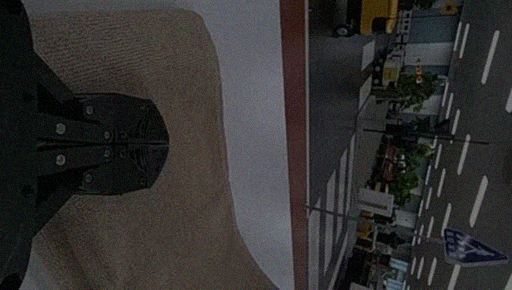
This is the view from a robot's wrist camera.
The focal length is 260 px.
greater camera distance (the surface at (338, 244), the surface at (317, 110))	the surface at (338, 244)
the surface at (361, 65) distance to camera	6.17 m
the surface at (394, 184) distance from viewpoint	9.83 m
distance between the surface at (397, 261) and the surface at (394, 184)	4.04 m
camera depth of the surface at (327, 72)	3.72 m
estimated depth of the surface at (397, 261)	11.33 m
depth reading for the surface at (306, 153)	3.31 m
